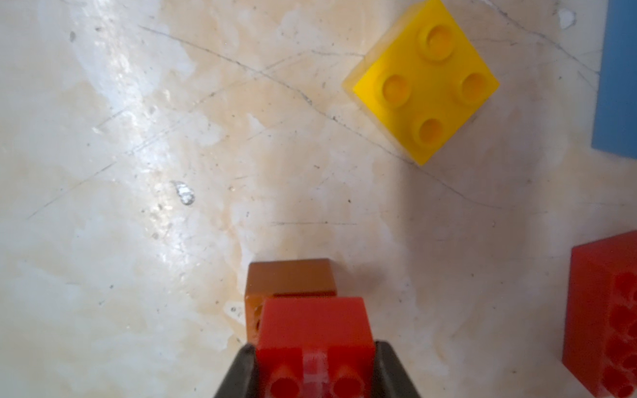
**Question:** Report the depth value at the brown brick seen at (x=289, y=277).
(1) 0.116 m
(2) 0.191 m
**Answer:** 1

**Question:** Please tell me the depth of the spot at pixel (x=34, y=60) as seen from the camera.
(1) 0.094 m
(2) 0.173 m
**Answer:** 1

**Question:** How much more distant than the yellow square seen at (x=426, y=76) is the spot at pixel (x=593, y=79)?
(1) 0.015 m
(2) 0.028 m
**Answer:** 2

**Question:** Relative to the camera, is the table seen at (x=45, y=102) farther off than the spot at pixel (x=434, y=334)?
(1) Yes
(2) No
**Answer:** 2

